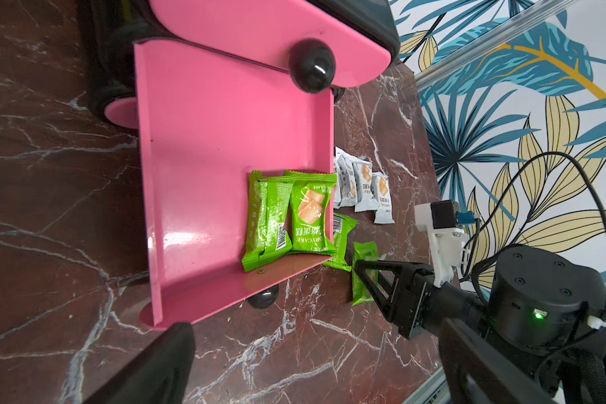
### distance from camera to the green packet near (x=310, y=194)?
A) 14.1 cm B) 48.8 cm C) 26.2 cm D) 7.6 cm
C

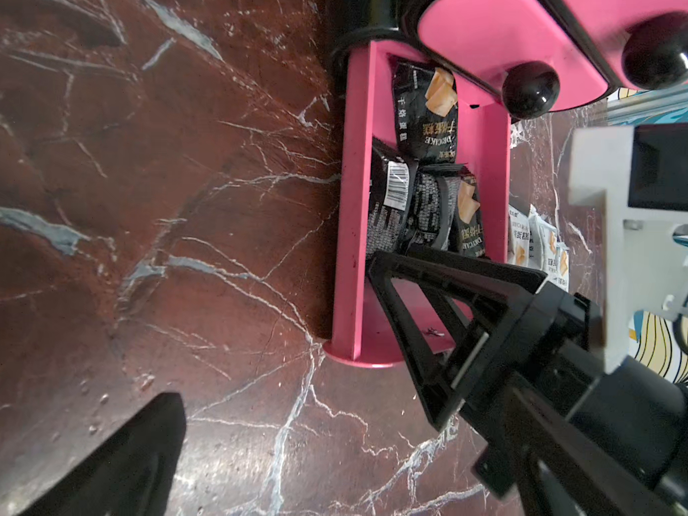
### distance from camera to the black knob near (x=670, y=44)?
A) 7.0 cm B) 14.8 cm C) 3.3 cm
B

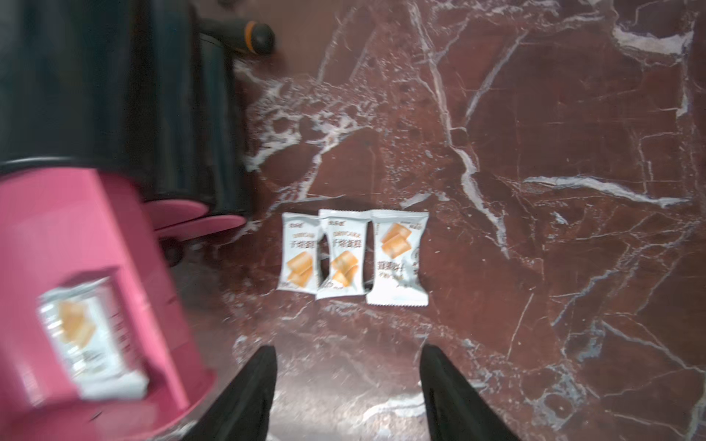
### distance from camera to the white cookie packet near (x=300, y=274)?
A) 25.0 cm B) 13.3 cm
A

